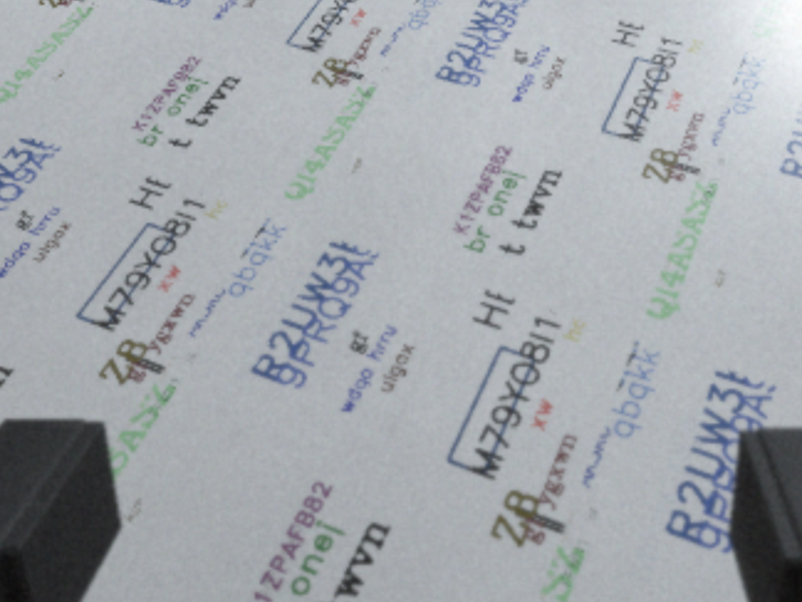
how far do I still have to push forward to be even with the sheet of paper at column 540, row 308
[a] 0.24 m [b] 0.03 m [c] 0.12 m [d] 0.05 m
d
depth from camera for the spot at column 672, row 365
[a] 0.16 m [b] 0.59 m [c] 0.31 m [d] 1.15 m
a
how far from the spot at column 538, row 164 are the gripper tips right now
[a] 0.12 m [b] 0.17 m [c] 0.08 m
c
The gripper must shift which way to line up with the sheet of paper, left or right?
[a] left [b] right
b
